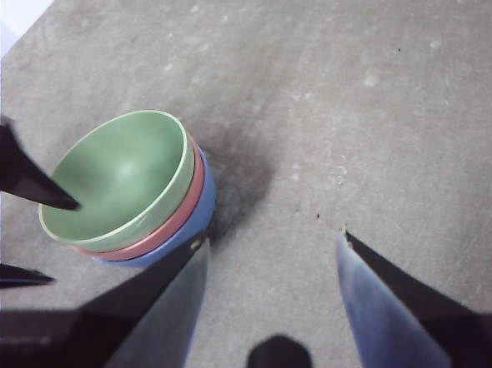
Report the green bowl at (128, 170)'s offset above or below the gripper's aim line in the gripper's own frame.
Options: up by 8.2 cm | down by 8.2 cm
down by 8.2 cm
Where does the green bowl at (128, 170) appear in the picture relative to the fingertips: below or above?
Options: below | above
above
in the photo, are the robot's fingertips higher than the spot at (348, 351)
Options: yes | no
yes
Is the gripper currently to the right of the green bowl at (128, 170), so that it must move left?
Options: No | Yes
Yes
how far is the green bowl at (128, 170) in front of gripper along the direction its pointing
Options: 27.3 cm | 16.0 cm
27.3 cm
